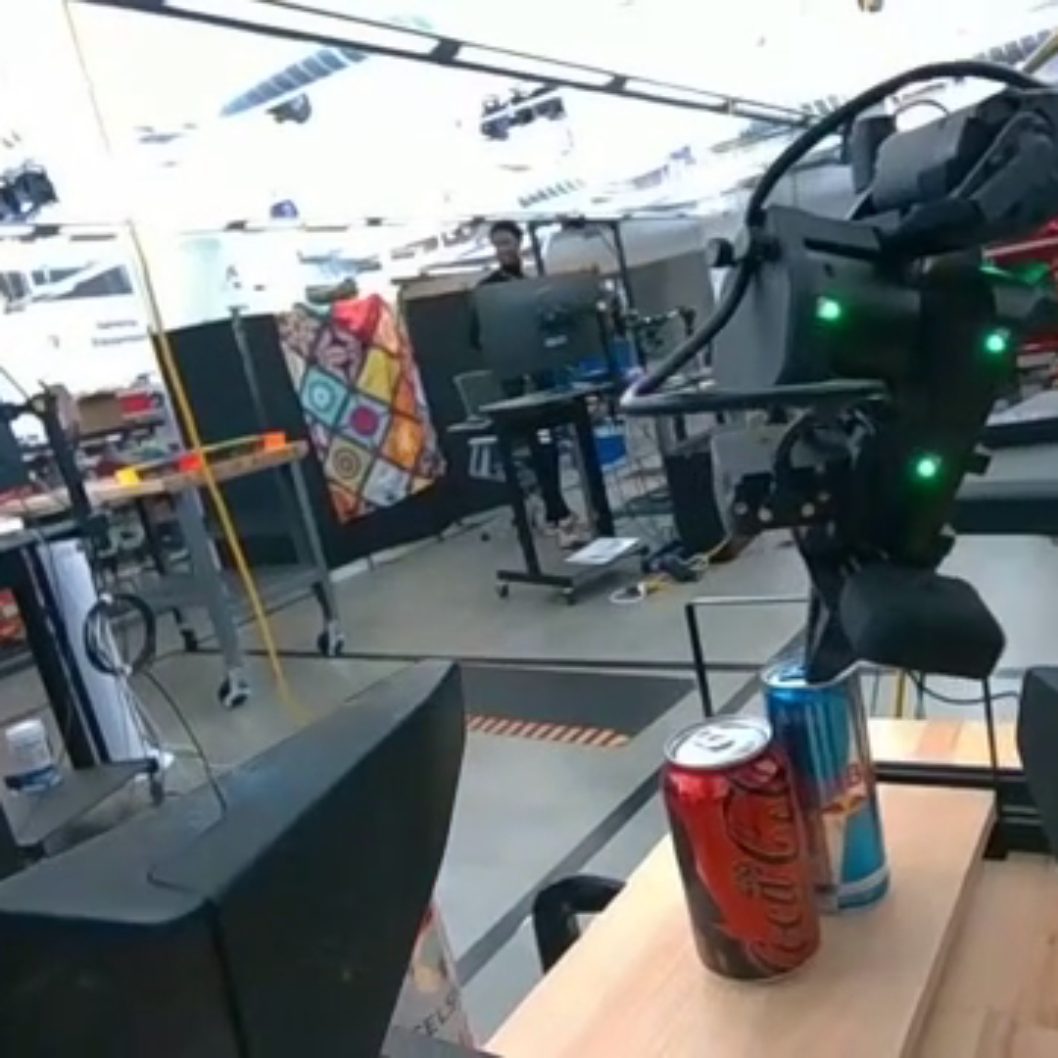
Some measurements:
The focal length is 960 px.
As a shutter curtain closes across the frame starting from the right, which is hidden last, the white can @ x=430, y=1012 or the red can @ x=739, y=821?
the white can

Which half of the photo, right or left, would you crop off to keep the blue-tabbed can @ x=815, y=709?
left

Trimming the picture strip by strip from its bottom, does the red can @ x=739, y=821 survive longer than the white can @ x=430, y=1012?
yes

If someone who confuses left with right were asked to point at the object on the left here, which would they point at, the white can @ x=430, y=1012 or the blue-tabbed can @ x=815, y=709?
the blue-tabbed can

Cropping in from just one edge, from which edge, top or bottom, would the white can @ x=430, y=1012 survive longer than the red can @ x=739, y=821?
top

